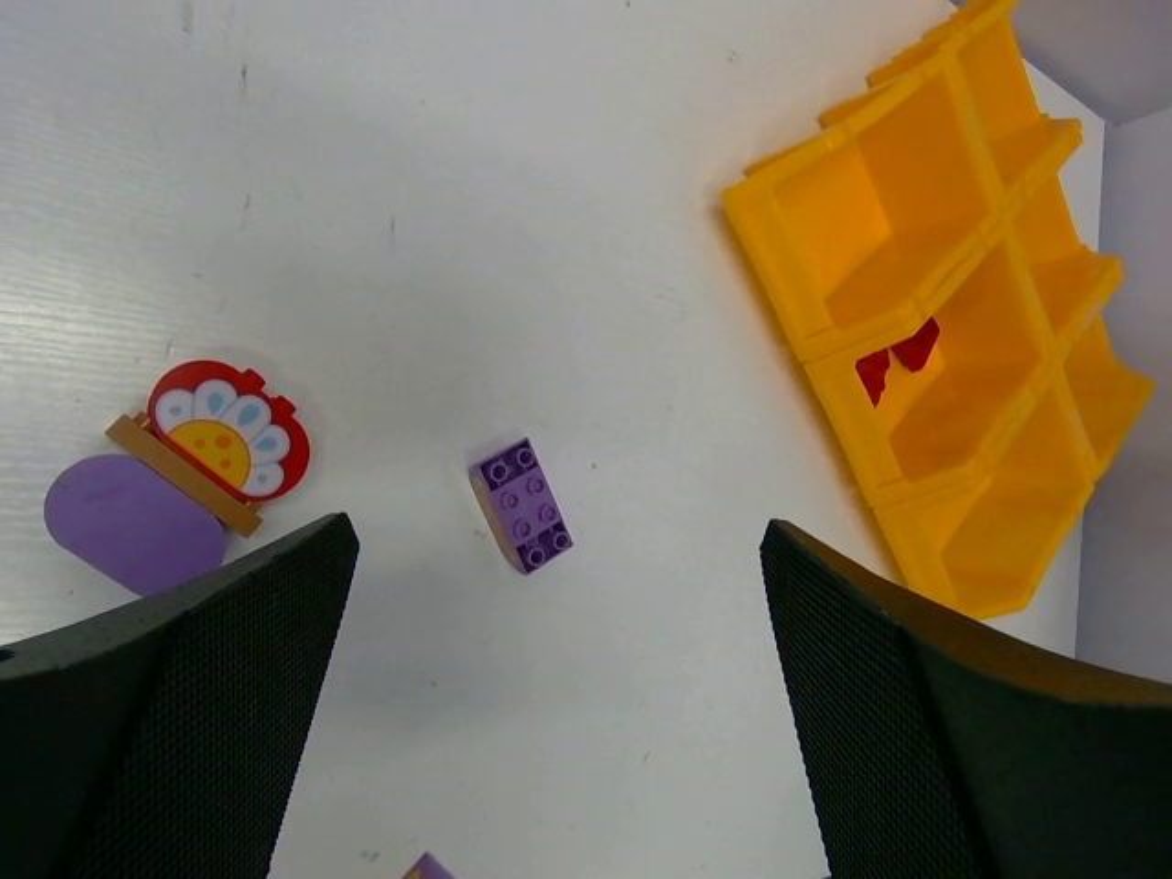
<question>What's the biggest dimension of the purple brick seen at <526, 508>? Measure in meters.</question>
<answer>~0.061 meters</answer>
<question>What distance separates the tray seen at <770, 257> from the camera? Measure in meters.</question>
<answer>~0.432 meters</answer>
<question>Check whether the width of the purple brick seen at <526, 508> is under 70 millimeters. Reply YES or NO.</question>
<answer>YES</answer>
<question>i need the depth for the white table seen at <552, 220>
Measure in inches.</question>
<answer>~15.3 inches</answer>
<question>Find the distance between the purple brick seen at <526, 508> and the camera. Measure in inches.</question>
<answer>~14.2 inches</answer>
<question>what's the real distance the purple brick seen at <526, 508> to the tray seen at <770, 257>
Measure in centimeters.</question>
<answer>~21.4 centimeters</answer>
